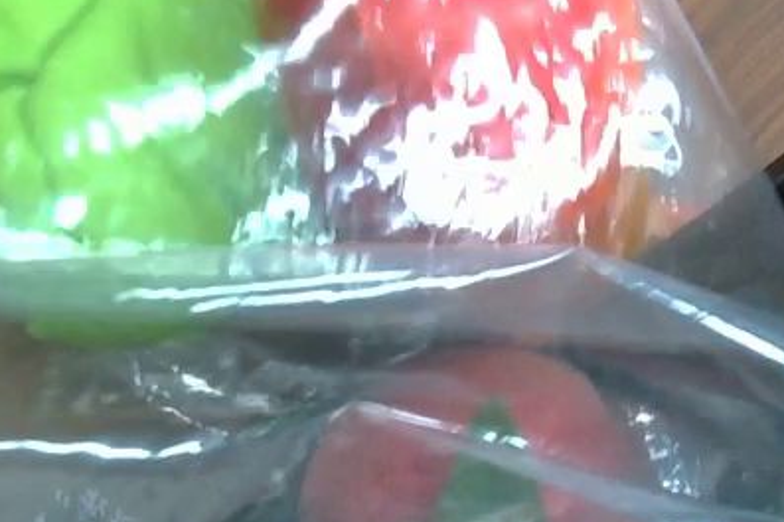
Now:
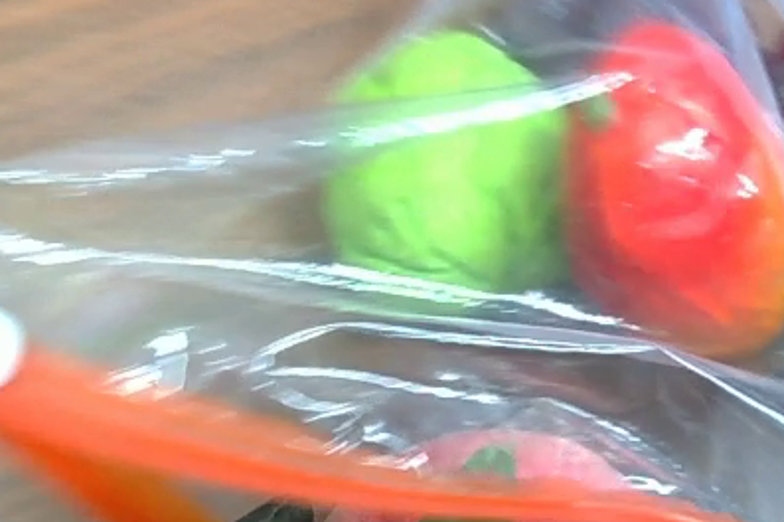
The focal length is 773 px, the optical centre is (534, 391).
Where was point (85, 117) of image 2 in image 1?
out of view
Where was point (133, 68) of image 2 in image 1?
out of view
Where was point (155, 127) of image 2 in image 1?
out of view
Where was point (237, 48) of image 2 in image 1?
out of view
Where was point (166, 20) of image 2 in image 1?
out of view
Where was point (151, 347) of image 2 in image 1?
out of view
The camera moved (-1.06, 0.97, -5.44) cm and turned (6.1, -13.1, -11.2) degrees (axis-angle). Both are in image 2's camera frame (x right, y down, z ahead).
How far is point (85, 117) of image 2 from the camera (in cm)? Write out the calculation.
Same point in image 1: out of view, so can't triangulate
Estimated depth ~ 18.9 cm
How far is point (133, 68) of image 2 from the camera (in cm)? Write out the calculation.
Same point in image 1: out of view, so can't triangulate
Estimated depth ~ 19.5 cm
